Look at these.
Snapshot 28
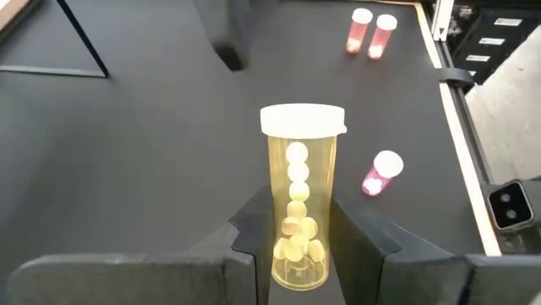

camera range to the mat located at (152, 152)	0.346 metres
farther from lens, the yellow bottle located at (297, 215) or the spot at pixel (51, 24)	the spot at pixel (51, 24)
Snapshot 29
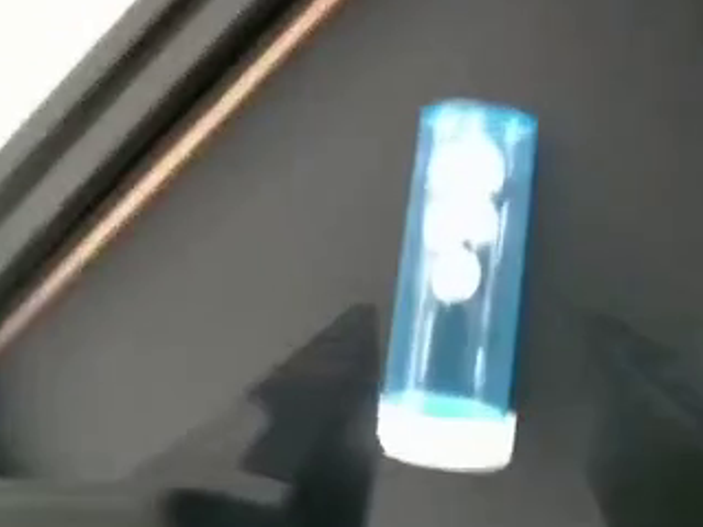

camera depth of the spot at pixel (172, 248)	0.161 metres
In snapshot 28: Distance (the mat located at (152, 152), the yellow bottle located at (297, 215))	0.301 metres
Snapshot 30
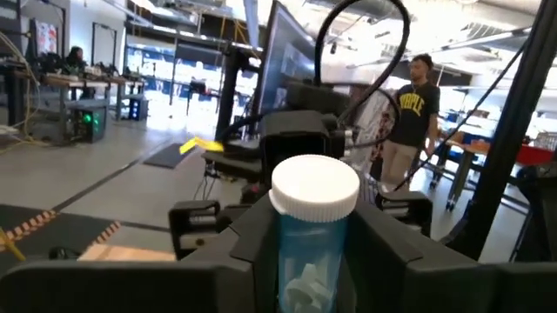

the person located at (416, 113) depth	2.829 metres
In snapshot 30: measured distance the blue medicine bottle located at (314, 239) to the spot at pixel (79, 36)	6.033 metres
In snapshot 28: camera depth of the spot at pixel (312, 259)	0.097 metres
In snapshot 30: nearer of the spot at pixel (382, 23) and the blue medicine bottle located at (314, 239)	the blue medicine bottle located at (314, 239)
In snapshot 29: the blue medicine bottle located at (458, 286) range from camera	0.125 metres
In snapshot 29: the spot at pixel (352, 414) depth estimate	0.082 metres
